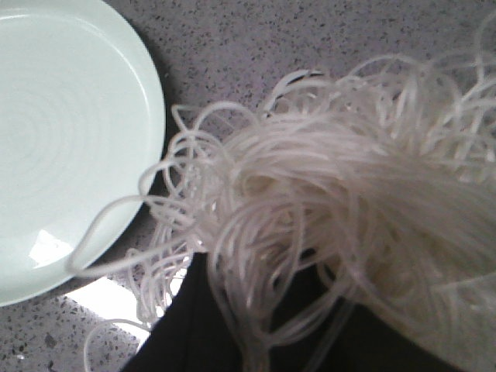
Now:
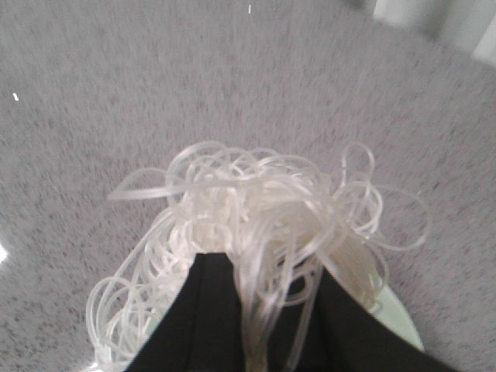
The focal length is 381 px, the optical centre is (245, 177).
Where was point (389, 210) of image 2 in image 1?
out of view
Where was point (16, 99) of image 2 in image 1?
out of view
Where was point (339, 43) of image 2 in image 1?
out of view
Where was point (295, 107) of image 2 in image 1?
out of view
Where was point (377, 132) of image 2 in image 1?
out of view
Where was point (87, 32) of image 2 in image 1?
out of view
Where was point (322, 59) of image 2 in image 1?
out of view
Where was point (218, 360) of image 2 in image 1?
on the gripper
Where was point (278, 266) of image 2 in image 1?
moved
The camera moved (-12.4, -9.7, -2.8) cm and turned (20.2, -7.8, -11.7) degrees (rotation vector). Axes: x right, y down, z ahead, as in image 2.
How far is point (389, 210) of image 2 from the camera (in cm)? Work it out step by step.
Same point in image 1: out of view, so can't triangulate
Depth by eye ≈ 32.7 cm
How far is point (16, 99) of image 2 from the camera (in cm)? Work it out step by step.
Same point in image 1: out of view, so can't triangulate
Depth by eye ≈ 42.1 cm
